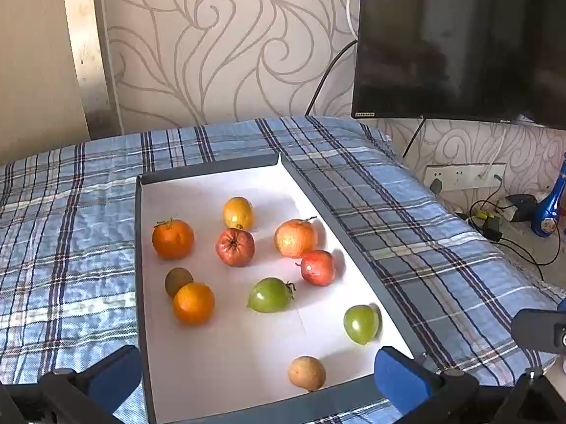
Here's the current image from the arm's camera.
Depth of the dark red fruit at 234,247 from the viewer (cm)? 30.3
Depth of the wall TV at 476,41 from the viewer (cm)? 57.2
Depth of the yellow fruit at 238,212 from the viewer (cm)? 34.9
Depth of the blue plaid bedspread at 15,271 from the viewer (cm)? 33.4
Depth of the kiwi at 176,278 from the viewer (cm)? 29.0
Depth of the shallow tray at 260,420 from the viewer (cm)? 19.5
